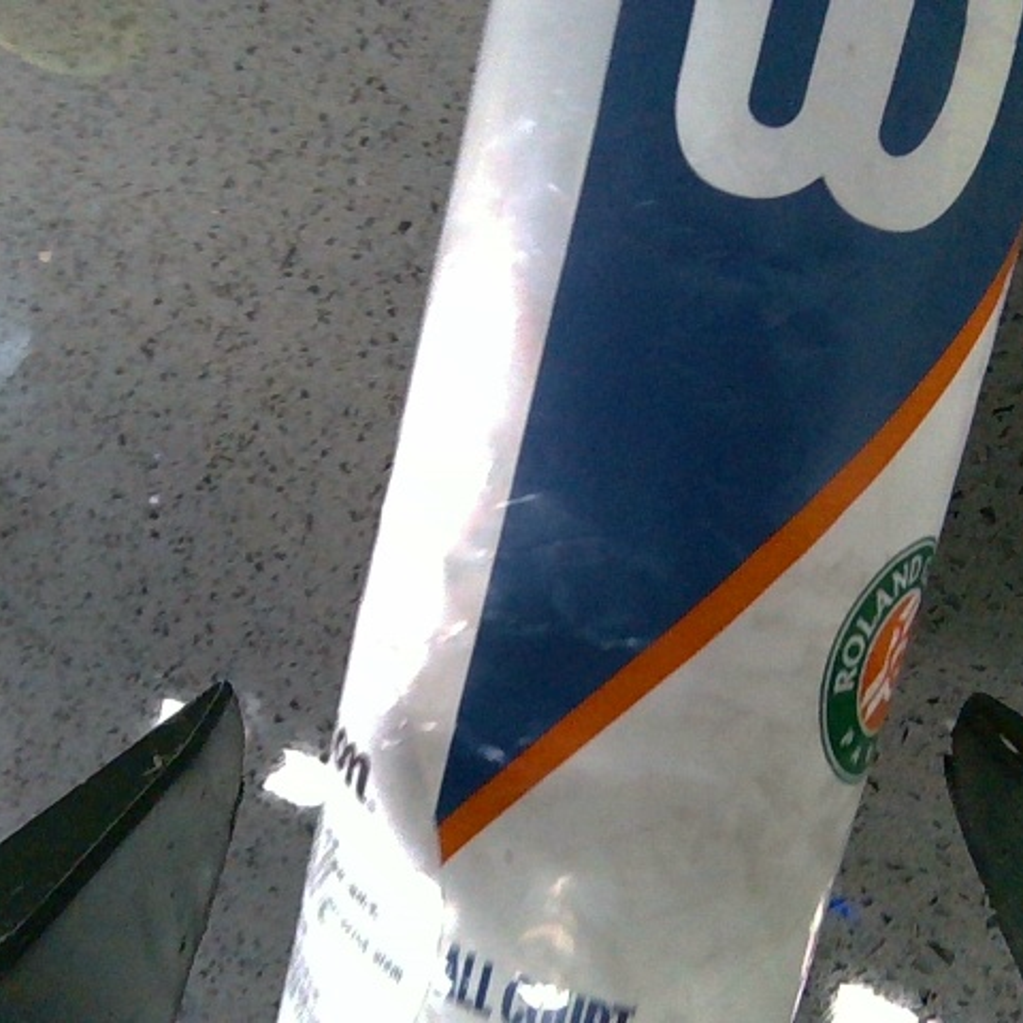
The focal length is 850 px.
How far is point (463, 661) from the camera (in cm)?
8.8
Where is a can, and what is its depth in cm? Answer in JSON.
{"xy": [734, 229], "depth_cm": 7.6}
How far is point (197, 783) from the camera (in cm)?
8.6
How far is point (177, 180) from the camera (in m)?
0.195
